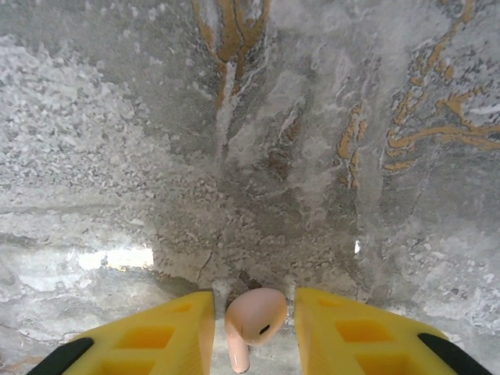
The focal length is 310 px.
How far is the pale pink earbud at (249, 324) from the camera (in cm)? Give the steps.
Actual span ~ 1.5 cm
Edge pixels: (228, 308), (268, 339)
Apparent span = sqrt((268 - 228)**2 + (339 - 308)**2) = 51 px
Distance from the camera = focal length * actual span / apparent span = 310 * 1.5 / 51 = 9.1 cm
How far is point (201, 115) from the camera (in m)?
0.073
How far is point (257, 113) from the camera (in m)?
0.073
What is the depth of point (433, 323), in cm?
9.6
